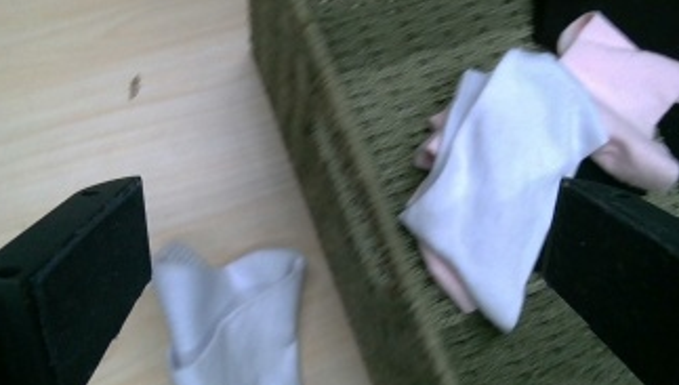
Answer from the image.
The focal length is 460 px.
Q: distance between the pink cloth @ (635, 87) and the pale bluish-white cloth @ (234, 348)? Give it in millimetres. Reply in plain English.
roughly 303 millimeters
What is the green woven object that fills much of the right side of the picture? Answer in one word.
Basket
Depth reading at the white cloth @ (511, 169)? Give it in millimetres. Reply in plain English.
Its depth is about 264 millimeters.
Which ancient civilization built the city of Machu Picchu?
The Inca
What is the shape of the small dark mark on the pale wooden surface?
It is a small, narrow oval.
How much more distant from the viewpoint is the pink cloth @ (635, 87) than the pale bluish-white cloth @ (234, 348)? Give it in millimetres. Reply in plain English.
About 57 millimeters further away.
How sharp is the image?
Somewhat blurry
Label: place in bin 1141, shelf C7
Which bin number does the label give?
The label gives bin 1141.
Distance from the white cloth @ (511, 169) to the point at (450, 375)? Give it in millimetres. Reply in plain English.
Close to 147 millimeters.
